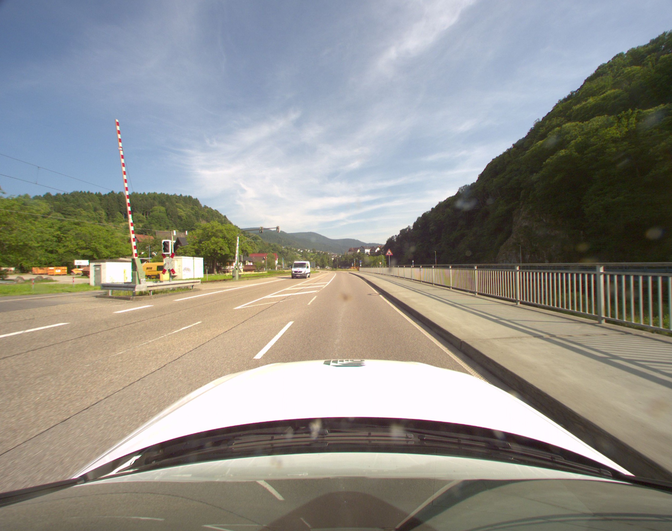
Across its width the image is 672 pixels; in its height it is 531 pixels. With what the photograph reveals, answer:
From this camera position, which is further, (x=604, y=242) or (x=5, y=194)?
(x=604, y=242)

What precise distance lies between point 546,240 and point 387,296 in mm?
81262

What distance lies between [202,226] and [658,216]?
10582 cm

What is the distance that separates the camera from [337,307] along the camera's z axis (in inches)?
363

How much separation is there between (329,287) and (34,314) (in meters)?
13.4

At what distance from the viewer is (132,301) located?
1143 cm

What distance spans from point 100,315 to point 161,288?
4.97 metres

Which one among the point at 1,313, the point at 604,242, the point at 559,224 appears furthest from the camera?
the point at 559,224

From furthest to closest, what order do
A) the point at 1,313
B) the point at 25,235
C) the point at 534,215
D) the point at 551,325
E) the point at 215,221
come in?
the point at 534,215
the point at 215,221
the point at 25,235
the point at 1,313
the point at 551,325

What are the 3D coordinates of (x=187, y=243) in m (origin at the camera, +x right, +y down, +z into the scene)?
(-33.29, -4.46, 54.49)

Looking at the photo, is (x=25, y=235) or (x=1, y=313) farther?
(x=25, y=235)

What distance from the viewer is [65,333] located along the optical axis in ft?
19.4

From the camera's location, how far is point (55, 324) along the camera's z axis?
6.82m

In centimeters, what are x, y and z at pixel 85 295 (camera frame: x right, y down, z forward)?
(-1429, 175, 1408)

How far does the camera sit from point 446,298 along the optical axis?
931 centimetres

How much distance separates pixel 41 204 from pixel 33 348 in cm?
4441

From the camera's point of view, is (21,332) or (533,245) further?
(533,245)

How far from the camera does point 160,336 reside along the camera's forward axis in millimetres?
5665

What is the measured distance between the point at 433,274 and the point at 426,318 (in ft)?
28.9

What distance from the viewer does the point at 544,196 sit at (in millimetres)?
74492

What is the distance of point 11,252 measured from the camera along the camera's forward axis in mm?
34569

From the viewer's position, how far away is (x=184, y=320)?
7237mm

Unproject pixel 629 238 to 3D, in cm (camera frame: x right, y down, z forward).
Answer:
(6434, -566, 5610)
